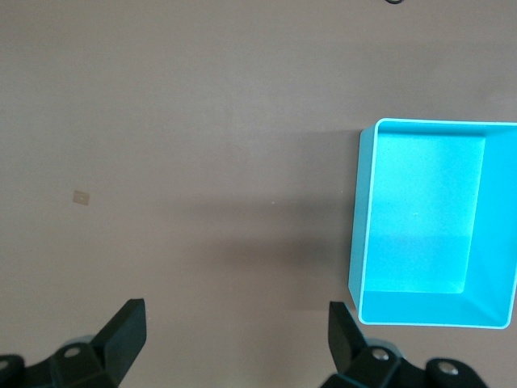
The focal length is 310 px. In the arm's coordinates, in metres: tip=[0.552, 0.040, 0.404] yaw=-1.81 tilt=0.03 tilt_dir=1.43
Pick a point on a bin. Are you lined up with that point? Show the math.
Bin: pixel (363, 242)
Where the gripper would land: (258, 201)
Offset right in the picture ~ 0.167 m
Offset up in the picture ~ -0.055 m
Picture right, in the arm's axes = (cos(yaw), sin(yaw)) = (cos(-1.81), sin(-1.81)) = (-0.237, -0.972)
Picture up, in the arm's axes = (-sin(yaw), cos(yaw)) = (0.972, -0.237)
Move = offset right * picture right + offset up * picture up = 0.167 * (-0.237, -0.972) + (-0.055) * (0.972, -0.237) = (-0.093, -0.149) m
New position = tip + move = (0.552, 0.040) + (-0.093, -0.149) = (0.459, -0.109) m
Length of the move = sqrt((-0.093)**2 + (-0.149)**2) = 0.176 m
Lined up (within 0.02 m)? 0.176 >= 0.02, so no
